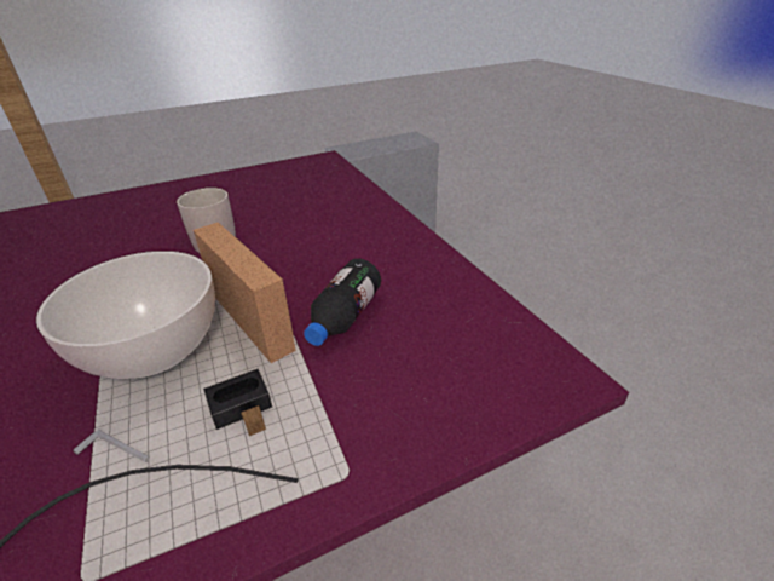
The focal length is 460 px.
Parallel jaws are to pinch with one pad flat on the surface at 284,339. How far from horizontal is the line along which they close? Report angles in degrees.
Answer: 0
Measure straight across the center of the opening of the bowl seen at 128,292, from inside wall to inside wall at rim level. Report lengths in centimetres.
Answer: 20
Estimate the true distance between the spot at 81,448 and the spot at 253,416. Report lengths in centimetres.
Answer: 20
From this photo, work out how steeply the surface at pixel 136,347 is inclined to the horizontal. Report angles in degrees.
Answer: 86
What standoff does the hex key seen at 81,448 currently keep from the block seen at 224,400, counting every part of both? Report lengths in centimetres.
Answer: 7
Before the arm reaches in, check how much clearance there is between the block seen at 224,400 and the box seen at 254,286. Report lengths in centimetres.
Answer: 3
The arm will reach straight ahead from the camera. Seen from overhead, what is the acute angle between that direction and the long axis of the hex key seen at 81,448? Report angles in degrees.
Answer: 63
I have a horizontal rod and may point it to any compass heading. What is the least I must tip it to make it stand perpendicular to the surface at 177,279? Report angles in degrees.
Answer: 17
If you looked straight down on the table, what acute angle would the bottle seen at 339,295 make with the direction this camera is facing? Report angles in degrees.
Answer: 24
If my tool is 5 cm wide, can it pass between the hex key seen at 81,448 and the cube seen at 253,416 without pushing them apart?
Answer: Yes
